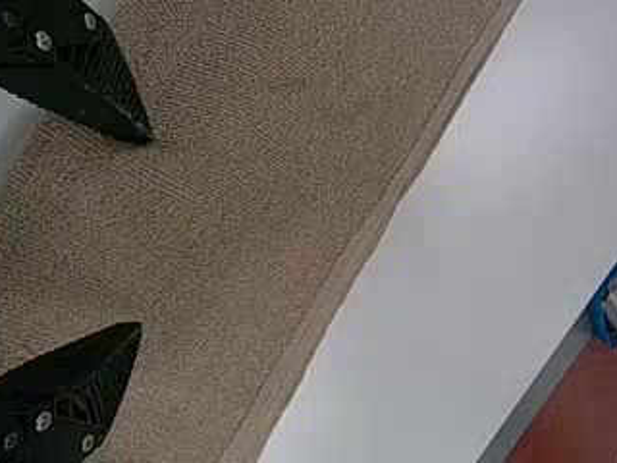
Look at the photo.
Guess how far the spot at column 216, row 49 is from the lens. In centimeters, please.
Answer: around 18.7cm
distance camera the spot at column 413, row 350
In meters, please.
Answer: around 0.273m
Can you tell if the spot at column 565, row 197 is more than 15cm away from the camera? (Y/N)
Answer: Y
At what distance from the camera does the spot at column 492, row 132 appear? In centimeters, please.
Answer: around 26.3cm
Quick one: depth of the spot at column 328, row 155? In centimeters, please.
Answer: around 21.6cm
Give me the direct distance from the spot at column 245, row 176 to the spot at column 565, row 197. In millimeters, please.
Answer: around 239mm
